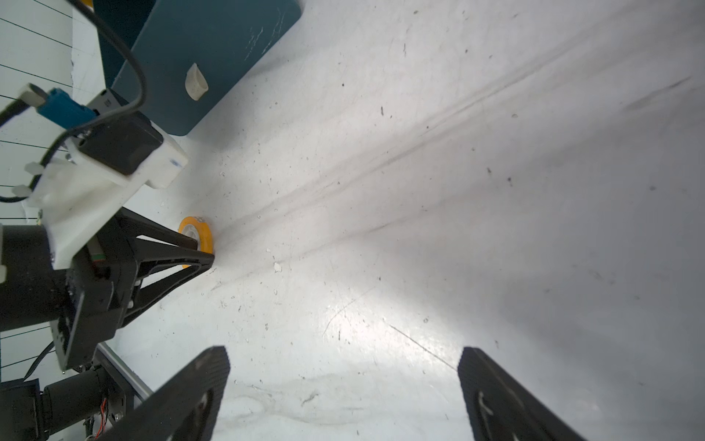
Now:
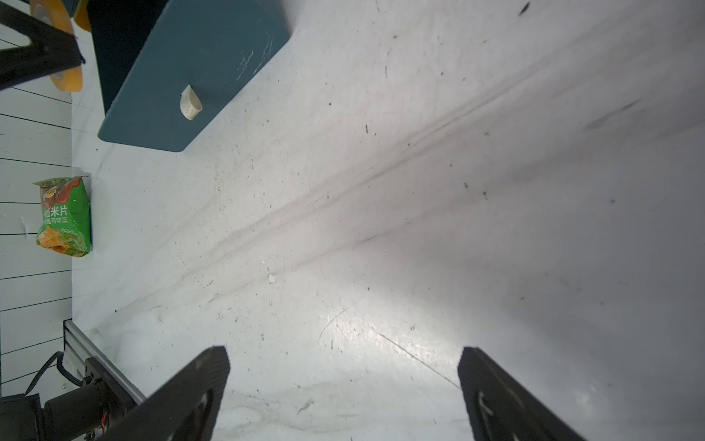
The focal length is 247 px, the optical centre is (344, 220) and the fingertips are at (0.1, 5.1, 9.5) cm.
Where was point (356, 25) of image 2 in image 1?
[373, 1]
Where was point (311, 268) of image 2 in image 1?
[319, 256]
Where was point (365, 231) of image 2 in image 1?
[377, 219]
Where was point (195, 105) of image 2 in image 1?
[201, 85]
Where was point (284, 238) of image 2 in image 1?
[291, 226]
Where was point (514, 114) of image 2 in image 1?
[545, 94]
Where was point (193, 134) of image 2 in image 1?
[198, 116]
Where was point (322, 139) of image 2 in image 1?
[334, 122]
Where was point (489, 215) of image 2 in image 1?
[512, 203]
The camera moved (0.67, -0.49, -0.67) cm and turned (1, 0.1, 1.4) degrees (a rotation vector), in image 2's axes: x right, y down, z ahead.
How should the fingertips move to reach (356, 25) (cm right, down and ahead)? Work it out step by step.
Same point in image 1: (373, 1)
Lens distortion: small
Without the rotation = (373, 1) rotated by (-1, -0.1, -1.4) degrees = (367, 8)
Disparity in y = 8 - 25 = -17 px
Pixels from centre = 8 - 220 = -212 px
Depth = (focal length × move down - pixels from centre × move ahead) / disparity = (247 × (-0.49) - (-212) × (-0.67)) / (-17) = (-121.03 - 142.04) / (-17) = -263.07 / (-17) = 15.5 cm
Right of the camera ≈ 0.8 cm
Down from the camera ≈ -11.4 cm
From the fingertips = (right, down, depth) - fingertips = (0.8, -11.4, 15.5) - (0.1, 5.1, 9.5) = (0.7, -16.5, 6.0) cm
Would closing now pinch that exact spot? no
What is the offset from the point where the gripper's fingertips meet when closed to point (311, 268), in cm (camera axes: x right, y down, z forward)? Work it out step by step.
Same point in image 1: (319, 256)
Lens distortion: small
Without the rotation = (319, 256) rotated by (-1, -0.1, -1.4) degrees = (319, 261)
Disparity in x = 319 - 311 = 8 px, too small to triangulate
Estimated depth ≈ 17.7 cm
Right of the camera ≈ -2.4 cm
Down from the camera ≈ 3.2 cm
From the fingertips = (right, down, depth) - fingertips = (-2.4, 3.2, 17.7) - (0.1, 5.1, 9.5) = (-2.5, -1.9, 8.2) cm
Would closing now pinch that exact spot? no
